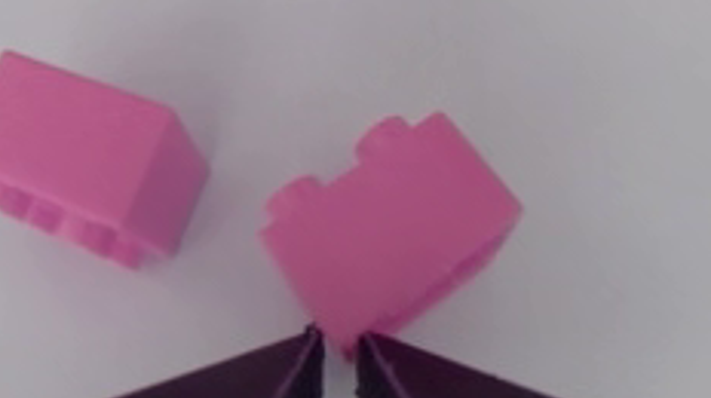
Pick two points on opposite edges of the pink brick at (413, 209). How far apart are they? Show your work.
True size ≈ 3.3 cm
Edge pixels: (296, 289), (483, 162)
Apparent size = √((483 - 296)² + (289 - 162)²) = 226 px
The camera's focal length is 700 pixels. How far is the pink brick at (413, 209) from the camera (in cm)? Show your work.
Depth = focal length · true size / apparent size = 700 · 3.3 / 226 = 10.2 cm
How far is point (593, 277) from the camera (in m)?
0.121
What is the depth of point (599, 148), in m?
0.129
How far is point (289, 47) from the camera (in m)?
0.133
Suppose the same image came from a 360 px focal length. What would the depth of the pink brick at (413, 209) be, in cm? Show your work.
Depth = focal length · true size / apparent size = 360 · 3.3 / 226 = 5.3 cm
